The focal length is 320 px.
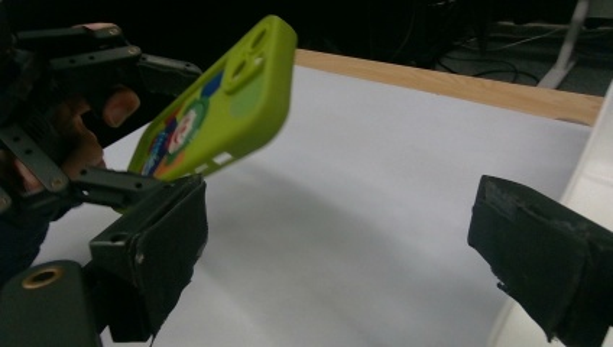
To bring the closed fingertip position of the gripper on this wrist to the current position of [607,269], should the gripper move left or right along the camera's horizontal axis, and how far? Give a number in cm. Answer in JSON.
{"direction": "right", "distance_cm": 4.6}

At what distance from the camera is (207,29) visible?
1.227 metres

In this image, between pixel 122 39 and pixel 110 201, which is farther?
pixel 122 39

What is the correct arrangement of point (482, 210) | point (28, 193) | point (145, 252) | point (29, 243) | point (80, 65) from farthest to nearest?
1. point (29, 243)
2. point (80, 65)
3. point (28, 193)
4. point (482, 210)
5. point (145, 252)

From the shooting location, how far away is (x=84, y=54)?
0.189 m

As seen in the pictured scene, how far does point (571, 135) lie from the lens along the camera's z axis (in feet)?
1.092

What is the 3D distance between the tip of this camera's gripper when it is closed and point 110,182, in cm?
11.0

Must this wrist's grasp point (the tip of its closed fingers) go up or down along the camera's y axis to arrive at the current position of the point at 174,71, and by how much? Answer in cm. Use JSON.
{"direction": "up", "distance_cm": 7.0}

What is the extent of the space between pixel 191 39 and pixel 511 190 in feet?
4.325

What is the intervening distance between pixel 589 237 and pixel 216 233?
322 millimetres

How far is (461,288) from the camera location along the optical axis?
0.242m

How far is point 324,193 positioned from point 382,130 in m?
0.123

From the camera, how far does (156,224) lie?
0.066 metres

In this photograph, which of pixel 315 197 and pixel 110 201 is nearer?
pixel 110 201

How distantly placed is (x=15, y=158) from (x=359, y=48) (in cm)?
169.2

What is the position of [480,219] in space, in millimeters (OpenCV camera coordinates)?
(49, 13, 87)

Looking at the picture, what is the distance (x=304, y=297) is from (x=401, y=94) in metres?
0.322

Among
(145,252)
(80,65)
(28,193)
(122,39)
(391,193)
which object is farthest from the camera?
(391,193)

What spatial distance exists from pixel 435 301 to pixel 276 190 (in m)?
0.200

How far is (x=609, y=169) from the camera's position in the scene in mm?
281

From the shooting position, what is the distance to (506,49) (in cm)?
167.8

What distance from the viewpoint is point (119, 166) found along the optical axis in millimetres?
474

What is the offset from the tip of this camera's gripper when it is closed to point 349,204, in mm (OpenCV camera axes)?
(36, 27, 215)

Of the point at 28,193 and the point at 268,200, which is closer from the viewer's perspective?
the point at 28,193

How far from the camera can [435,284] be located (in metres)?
0.249

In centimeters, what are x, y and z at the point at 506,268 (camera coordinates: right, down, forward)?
(5.0, 2.4, 7.8)

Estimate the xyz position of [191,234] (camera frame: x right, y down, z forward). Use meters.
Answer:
(-0.030, 0.016, 0.081)
